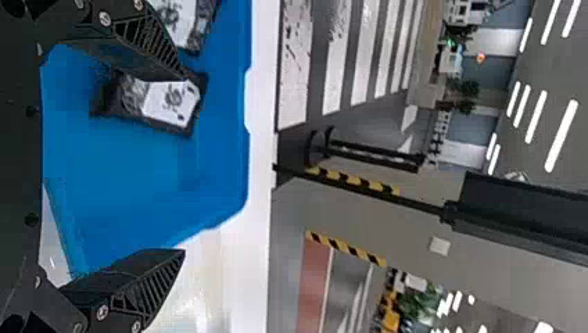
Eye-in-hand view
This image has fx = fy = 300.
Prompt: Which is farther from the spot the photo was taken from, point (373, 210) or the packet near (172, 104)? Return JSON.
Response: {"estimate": "point (373, 210)"}

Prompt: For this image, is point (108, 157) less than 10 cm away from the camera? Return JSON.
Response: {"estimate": false}

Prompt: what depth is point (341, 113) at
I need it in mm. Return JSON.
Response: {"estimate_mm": 3107}

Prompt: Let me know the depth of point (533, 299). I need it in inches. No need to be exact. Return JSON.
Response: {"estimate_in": 82}

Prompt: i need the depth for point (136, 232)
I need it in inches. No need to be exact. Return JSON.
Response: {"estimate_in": 13}

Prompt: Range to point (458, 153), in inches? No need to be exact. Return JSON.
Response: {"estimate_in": 472}

